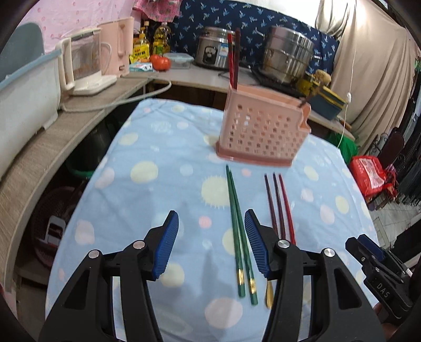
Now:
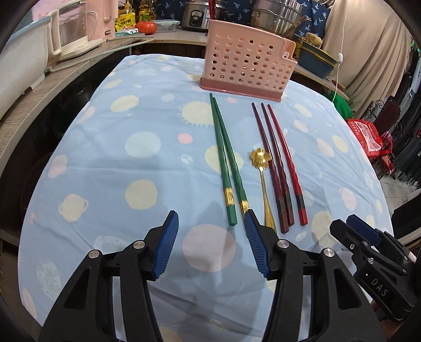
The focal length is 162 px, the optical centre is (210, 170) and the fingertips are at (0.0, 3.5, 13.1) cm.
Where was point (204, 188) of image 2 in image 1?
[221, 270]
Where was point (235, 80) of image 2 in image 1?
[250, 151]
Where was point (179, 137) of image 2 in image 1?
[199, 220]
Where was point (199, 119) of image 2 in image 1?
[217, 199]
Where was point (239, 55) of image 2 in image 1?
[257, 127]
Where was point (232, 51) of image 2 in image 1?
[251, 123]
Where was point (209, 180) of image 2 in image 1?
[225, 263]
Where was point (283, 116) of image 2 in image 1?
[292, 186]
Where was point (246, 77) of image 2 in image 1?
[261, 148]
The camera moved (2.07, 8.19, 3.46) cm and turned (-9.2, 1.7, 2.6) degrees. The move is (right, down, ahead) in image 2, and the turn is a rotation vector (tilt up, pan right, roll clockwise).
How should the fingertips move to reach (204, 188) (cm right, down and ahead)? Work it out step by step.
Same point in image 1: (221, 270)
Lens distortion: too large to triangulate
Depth by eye ≈ 17.2 cm
Right of the camera = (x - centre x) · depth / focal length = (204 - 210) · 17.2 / 162 = -0.6 cm
Down from the camera = (y - centre y) · depth / focal length = (188 - 170) · 17.2 / 162 = 1.9 cm
Offset = (right, down, depth) - fingertips = (-0.6, 1.9, 17.2) - (0.0, 3.5, 13.1) = (-0.6, -1.6, 4.1) cm
Between the fingers? no
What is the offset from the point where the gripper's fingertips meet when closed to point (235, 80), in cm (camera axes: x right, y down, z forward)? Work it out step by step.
Same point in image 1: (250, 151)
Lens distortion: too large to triangulate
Depth by eye ≈ 28.1 cm
Right of the camera ≈ 4.8 cm
Down from the camera ≈ -17.6 cm
Offset = (right, down, depth) - fingertips = (4.8, -17.6, 28.1) - (0.0, 3.5, 13.1) = (4.8, -21.1, 15.0) cm
Between the fingers? no
